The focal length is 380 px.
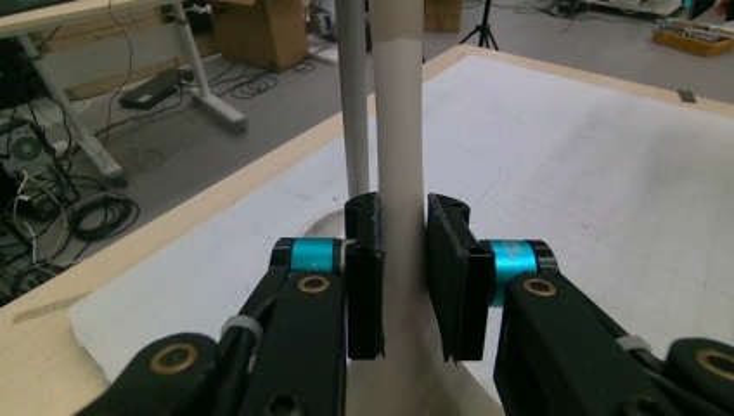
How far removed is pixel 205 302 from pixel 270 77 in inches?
84.86

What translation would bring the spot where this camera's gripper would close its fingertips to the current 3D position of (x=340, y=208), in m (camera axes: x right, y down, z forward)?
(-0.041, -0.007, 0.323)

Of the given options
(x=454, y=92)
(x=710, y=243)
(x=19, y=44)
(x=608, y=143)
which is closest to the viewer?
(x=710, y=243)

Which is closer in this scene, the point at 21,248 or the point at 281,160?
the point at 281,160

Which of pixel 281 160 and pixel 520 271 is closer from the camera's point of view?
pixel 520 271

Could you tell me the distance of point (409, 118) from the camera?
9.5 centimetres

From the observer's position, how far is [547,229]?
0.412m

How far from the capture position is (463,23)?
9.697 feet

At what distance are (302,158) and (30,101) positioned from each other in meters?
2.351

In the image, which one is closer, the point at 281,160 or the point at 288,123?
the point at 281,160

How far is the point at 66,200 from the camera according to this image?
140.0cm

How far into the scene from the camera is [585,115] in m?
0.595

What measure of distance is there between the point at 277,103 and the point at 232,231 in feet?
5.687

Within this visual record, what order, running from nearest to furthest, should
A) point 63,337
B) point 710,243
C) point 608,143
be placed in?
point 63,337
point 710,243
point 608,143

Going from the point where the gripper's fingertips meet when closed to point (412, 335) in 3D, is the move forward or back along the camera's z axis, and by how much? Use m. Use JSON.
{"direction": "back", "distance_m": 0.018}

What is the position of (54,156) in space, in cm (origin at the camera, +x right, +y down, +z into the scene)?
(-112.1, -18.4, 133.5)

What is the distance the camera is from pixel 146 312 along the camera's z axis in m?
0.345

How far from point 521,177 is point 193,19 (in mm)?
2530

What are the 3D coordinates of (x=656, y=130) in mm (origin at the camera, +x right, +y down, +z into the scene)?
(435, -116, 559)

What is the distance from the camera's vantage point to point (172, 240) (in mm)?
420

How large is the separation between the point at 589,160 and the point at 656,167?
0.084 meters

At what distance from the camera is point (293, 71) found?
2.323 m

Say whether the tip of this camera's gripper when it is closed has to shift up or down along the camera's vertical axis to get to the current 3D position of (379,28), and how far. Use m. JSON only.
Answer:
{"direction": "up", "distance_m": 0.056}

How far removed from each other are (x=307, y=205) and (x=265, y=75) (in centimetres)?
207.9

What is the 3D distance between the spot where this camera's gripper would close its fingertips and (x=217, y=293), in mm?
300

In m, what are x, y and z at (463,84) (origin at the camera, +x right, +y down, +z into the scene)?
(0.176, -0.228, 0.689)

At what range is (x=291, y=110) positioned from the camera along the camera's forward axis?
6.436 ft
